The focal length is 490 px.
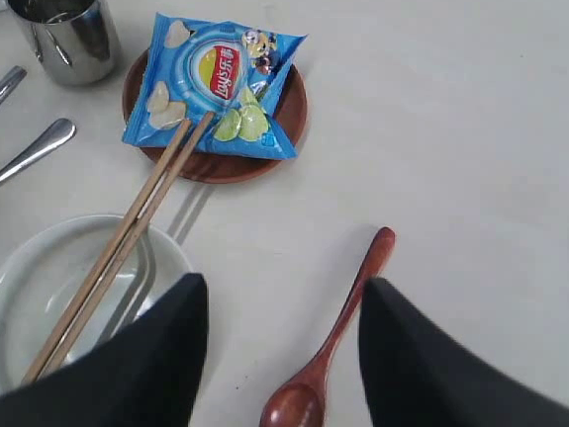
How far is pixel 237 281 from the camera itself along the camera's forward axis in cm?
36.4

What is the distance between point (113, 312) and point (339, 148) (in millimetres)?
218

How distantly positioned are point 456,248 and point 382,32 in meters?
0.21

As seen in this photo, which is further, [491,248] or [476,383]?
[491,248]

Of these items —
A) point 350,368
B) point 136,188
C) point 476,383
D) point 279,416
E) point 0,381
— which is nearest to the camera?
point 476,383

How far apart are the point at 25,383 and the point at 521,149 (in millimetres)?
407

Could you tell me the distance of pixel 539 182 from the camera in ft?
1.37

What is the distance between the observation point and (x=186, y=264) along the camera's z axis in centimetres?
30.9

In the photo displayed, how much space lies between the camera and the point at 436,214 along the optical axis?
399 mm

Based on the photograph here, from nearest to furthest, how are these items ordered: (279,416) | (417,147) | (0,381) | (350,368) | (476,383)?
(476,383), (0,381), (279,416), (350,368), (417,147)

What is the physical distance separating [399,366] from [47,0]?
1.287ft

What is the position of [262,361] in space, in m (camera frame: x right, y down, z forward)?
(-0.015, 0.103, 0.347)

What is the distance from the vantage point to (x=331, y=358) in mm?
350

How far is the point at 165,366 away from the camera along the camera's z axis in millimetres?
82

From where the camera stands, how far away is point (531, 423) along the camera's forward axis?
6.2 centimetres

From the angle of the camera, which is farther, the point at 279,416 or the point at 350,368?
the point at 350,368

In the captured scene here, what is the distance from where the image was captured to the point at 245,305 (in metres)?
0.36

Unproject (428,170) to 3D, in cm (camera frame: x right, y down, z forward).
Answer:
(12.1, -3.6, 41.2)

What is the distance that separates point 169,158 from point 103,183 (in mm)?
85

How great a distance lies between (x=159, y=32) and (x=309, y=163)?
16.4 centimetres

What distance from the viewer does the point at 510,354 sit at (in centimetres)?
36.6

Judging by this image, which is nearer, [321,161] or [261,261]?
[261,261]

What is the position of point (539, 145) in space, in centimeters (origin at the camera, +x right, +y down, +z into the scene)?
(22.2, -5.9, 43.1)
